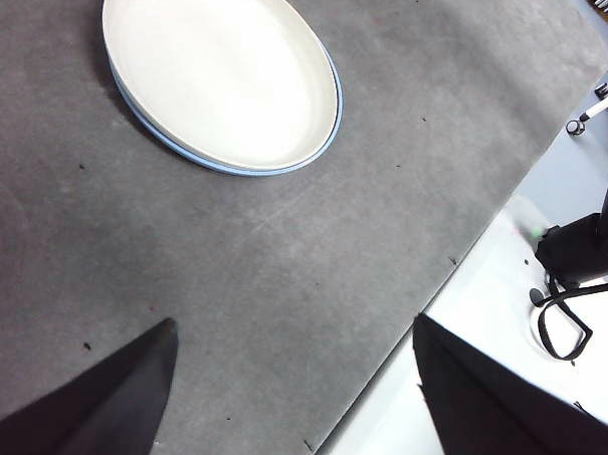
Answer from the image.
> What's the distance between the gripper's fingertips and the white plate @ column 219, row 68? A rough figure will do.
The white plate lies roughly 32 centimetres from the fingertips.
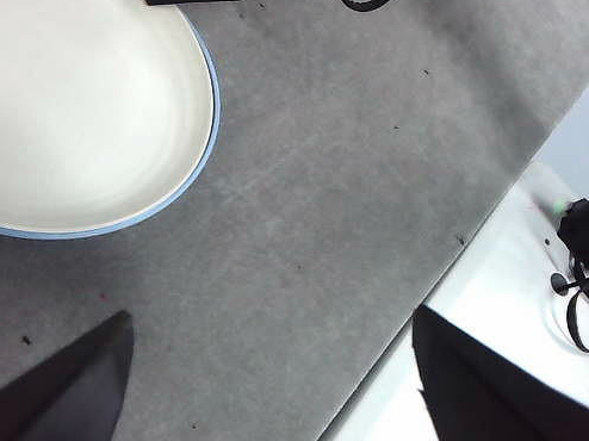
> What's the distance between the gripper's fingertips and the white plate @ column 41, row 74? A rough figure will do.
The white plate @ column 41, row 74 lies roughly 24 centimetres from the fingertips.
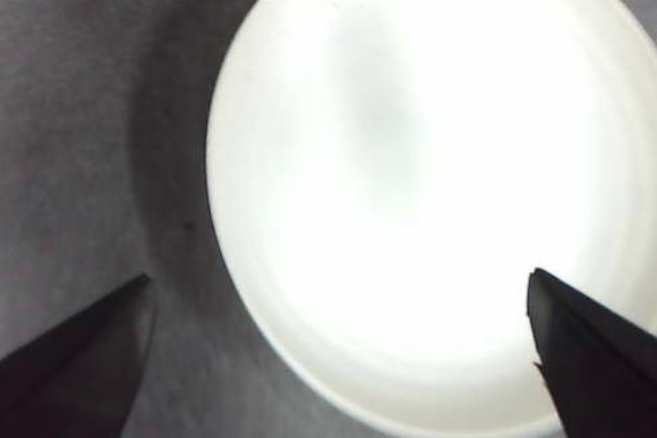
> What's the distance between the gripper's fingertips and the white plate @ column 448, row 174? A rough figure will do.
The white plate @ column 448, row 174 lies roughly 15 centimetres from the fingertips.
